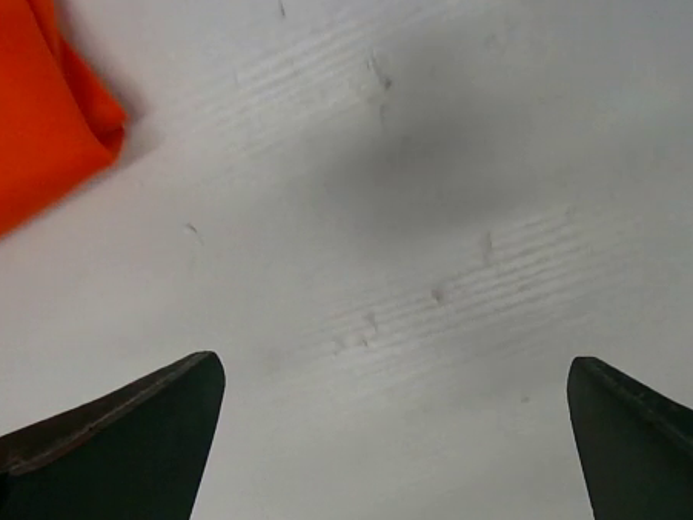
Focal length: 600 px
Question for the scene: gripper goes 20 centimeters ahead in its facing direction — is the cloth at pixel (25,120) still beyond it?
Answer: No.
Relative to where the hand is now, is the cloth at pixel (25,120) left or right?
Answer: Left.
